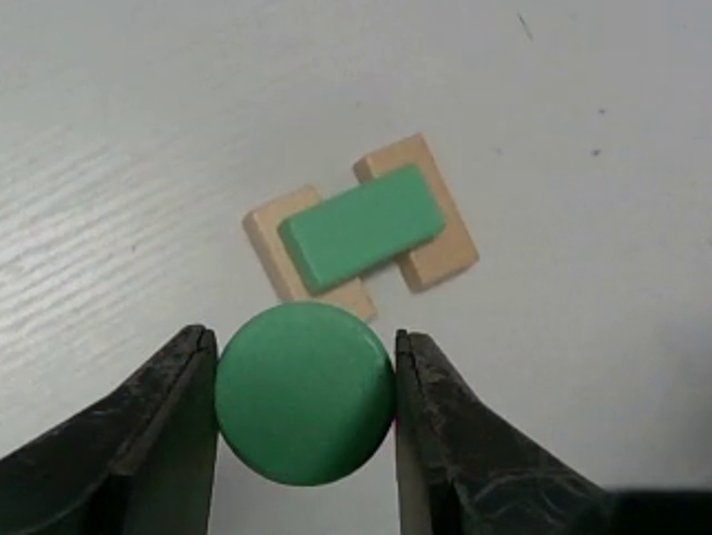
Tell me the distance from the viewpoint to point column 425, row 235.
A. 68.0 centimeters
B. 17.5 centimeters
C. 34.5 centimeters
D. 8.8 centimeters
C.
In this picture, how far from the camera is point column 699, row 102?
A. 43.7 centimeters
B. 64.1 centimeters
A.
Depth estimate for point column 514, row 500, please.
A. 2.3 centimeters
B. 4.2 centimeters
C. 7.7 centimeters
C.
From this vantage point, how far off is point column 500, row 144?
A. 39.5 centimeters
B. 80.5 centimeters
A.
